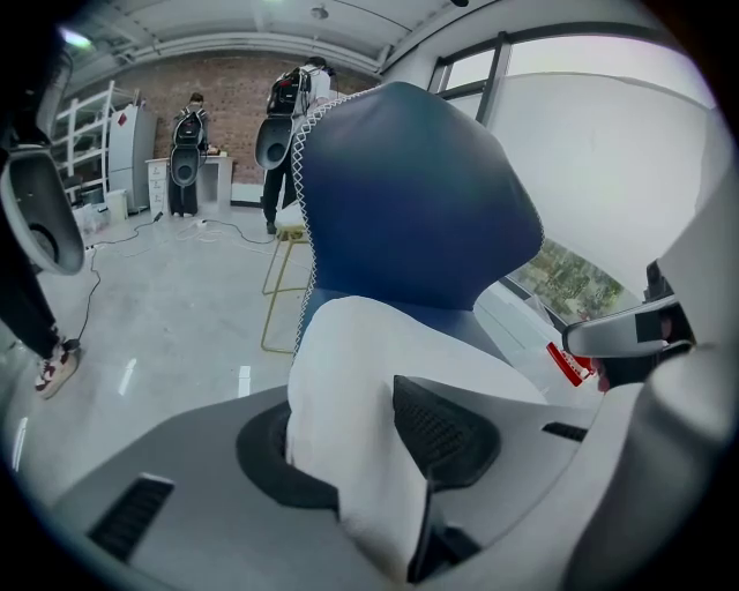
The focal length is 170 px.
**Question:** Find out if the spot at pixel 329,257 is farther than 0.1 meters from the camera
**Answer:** Yes

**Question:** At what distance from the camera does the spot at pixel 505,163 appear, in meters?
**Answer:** 0.227 meters

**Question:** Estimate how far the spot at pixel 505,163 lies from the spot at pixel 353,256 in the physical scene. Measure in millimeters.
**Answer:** 327 millimeters

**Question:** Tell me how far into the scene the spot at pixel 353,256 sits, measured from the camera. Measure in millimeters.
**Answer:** 260 millimeters

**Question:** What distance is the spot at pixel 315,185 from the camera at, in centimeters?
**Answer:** 18.2 centimeters

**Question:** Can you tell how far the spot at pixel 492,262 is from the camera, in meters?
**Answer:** 0.301 meters

